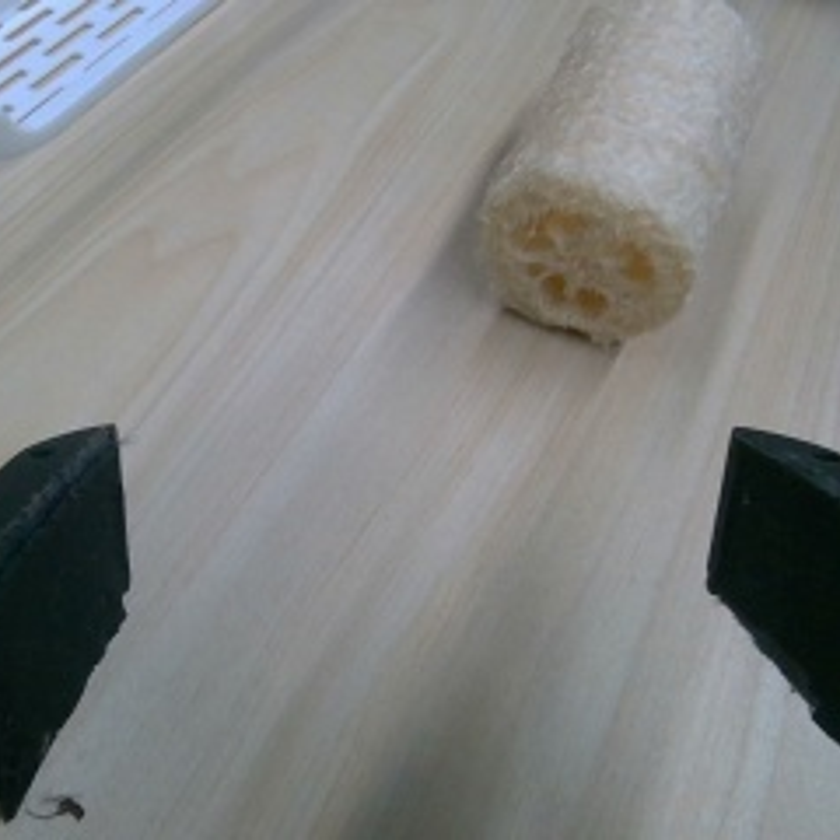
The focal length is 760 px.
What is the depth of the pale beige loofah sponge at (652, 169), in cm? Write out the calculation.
True size ≈ 4.3 cm
Edge pixels: (528, 122), (721, 195)
Size in pixels = sqrt((721 - 528)^2 + (195 - 122)^2) = 206 px
Distance from the camera = focal length * true size / size in pixels = 760 * 4.3 / 206 = 15.9 cm
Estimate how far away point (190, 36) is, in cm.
25.5
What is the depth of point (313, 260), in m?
0.200
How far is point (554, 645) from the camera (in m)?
0.147
